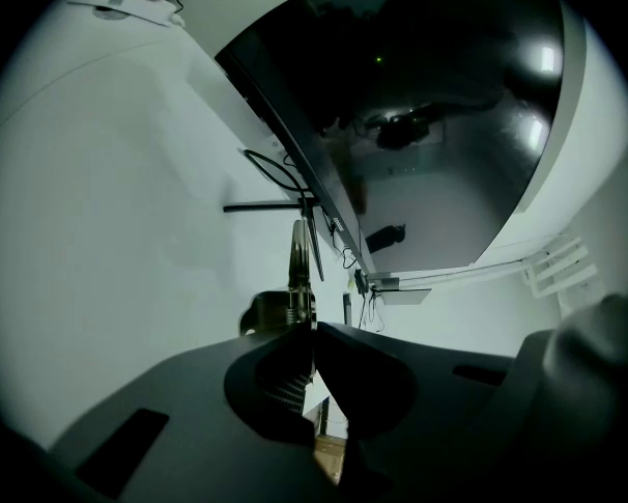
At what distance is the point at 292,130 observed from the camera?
0.498ft

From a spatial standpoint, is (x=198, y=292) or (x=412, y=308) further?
(x=412, y=308)

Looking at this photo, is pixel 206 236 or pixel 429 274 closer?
pixel 206 236

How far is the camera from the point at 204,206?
0.171 meters

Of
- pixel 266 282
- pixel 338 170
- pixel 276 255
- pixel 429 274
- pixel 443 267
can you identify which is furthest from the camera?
pixel 429 274

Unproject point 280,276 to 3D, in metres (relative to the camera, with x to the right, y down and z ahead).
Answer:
(-0.064, 0.047, 0.292)

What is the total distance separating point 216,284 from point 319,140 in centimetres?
21.6

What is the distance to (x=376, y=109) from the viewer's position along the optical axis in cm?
11.7

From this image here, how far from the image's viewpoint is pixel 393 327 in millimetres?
1584

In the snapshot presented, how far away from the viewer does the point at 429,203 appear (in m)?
0.212

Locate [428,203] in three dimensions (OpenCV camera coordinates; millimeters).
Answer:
(184, -76, 213)

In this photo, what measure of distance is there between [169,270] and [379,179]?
277mm

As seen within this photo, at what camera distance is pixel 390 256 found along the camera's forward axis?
398 mm

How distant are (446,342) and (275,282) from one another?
7.208ft

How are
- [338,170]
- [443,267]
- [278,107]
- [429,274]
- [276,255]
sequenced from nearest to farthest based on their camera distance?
1. [278,107]
2. [338,170]
3. [276,255]
4. [443,267]
5. [429,274]

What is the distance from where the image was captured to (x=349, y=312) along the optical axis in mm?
629

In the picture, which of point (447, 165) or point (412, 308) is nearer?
point (447, 165)

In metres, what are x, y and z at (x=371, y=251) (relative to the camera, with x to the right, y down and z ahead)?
(0.147, 0.000, 0.389)

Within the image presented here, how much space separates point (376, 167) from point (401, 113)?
0.073m

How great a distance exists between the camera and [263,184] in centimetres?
27.5

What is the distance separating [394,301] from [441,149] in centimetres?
141.2

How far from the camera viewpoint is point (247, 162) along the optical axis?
240mm

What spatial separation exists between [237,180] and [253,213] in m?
0.058
